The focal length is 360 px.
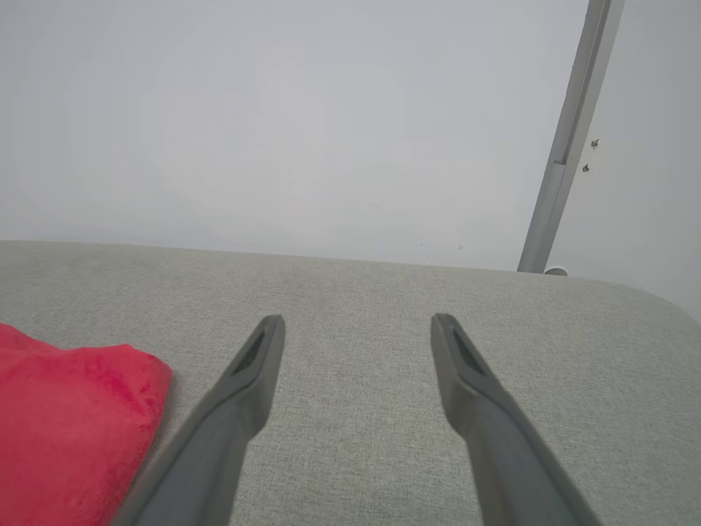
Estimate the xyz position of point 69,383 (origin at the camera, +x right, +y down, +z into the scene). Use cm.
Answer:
(-18.0, 7.7, 22.5)

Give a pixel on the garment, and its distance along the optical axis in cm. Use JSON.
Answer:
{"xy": [29, 424], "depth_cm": 19.8}

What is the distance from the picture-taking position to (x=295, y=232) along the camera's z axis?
648mm

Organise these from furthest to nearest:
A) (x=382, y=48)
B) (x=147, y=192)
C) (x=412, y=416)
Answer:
(x=147, y=192), (x=382, y=48), (x=412, y=416)

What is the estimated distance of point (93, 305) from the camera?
35.9 cm

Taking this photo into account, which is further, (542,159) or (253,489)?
(542,159)

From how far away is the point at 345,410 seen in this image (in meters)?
0.253

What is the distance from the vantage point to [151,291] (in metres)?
0.380

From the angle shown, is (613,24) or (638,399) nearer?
(638,399)

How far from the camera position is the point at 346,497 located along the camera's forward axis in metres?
0.206

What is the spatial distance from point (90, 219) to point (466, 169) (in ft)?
2.230

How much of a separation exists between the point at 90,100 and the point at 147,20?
16.4 cm

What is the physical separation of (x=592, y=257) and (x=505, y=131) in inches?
13.07

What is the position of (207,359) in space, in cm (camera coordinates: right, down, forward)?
(-11.6, 7.9, 29.1)

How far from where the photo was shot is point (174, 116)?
1.842 ft

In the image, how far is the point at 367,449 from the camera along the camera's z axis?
0.229 m

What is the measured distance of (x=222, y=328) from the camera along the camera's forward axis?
0.326 metres

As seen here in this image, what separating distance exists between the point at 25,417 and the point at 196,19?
0.519m
